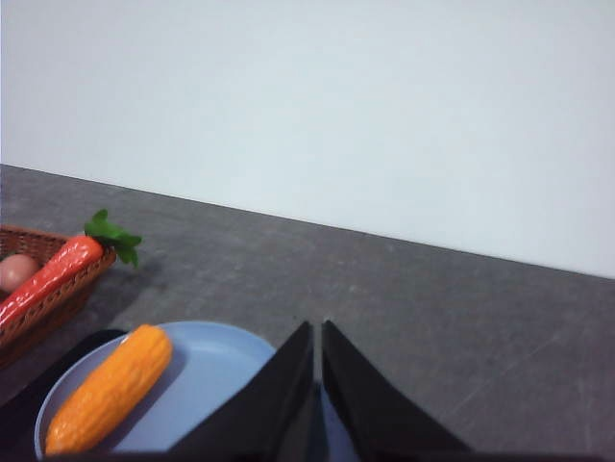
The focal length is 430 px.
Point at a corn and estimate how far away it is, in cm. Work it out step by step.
Location: (108, 388)
Edges: (88, 377), (128, 413)
Span in pixels = √((128 - 88)² + (413 - 377)²) = 54 px
Actual span ≈ 4.4 cm
Distance = focal length · actual span / span in pixels = 430 · 4.4 / 54 = 35.0 cm
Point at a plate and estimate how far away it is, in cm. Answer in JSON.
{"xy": [206, 386], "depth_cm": 40.7}
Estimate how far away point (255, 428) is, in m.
0.071
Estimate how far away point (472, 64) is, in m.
0.629
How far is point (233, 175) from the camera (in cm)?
80.0
